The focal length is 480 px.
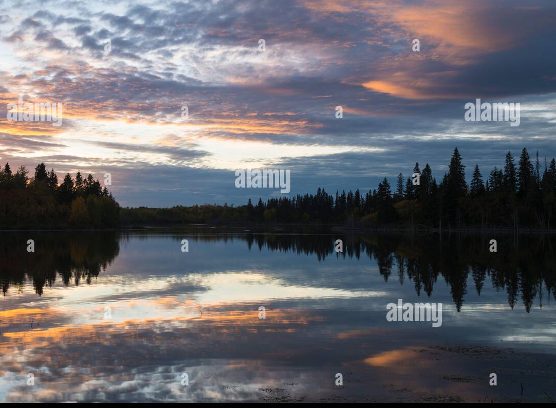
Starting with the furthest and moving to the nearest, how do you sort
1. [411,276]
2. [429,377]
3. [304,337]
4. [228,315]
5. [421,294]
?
[411,276]
[421,294]
[228,315]
[304,337]
[429,377]

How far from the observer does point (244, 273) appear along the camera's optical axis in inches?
1397

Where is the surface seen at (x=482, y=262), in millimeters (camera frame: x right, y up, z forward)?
(17529, -5070, 41937)

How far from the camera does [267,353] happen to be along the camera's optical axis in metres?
13.8

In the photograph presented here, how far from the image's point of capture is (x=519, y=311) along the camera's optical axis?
20.8 metres

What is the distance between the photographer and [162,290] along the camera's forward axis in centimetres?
2608

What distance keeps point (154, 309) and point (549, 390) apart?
14887mm

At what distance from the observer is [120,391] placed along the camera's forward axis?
1050cm

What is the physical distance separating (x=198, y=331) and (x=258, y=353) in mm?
3471

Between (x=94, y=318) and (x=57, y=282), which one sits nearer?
(x=94, y=318)

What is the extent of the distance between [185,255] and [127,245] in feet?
72.3

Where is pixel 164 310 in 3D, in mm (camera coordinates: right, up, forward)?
(-4833, -4530, 20264)

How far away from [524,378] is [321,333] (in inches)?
256

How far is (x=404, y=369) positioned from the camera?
12403 millimetres

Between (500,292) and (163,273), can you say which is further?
(163,273)

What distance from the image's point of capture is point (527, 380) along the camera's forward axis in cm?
1169

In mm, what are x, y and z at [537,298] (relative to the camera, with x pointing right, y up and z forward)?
(12766, -4648, 24102)

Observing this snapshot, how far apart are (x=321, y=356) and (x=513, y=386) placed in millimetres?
4773

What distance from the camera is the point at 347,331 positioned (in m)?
16.8

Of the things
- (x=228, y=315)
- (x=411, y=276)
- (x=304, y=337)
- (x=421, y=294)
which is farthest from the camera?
(x=411, y=276)

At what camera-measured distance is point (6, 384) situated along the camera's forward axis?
11.0 m

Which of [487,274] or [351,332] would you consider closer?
[351,332]

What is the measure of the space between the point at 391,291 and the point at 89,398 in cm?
1938
